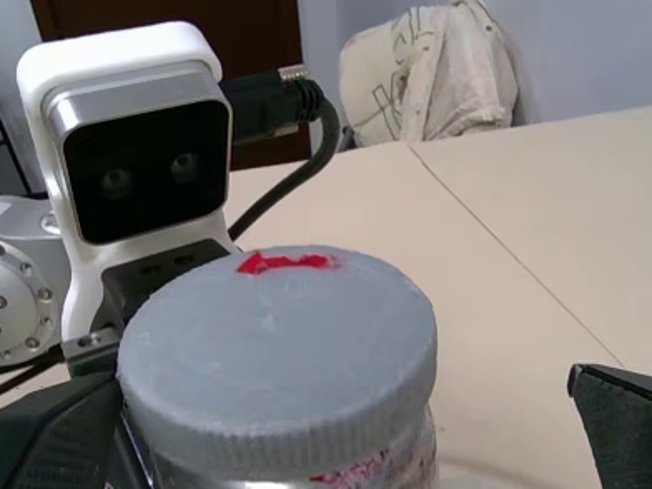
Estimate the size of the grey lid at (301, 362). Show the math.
True size ≈ 4.6 cm
Edge pixels: (118, 362), (434, 362)
Apparent size = 434 − 118 = 316 px
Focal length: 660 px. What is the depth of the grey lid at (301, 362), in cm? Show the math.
Depth = focal length × true size ÷ apparent size = 660 × 4.6 ÷ 316 = 9.6 cm
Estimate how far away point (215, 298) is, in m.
0.11
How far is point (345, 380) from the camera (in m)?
0.09
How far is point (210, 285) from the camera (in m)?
0.11
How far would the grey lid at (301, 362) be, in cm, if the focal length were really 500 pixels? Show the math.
Depth = focal length × true size ÷ apparent size = 500 × 4.6 ÷ 316 = 7.3 cm
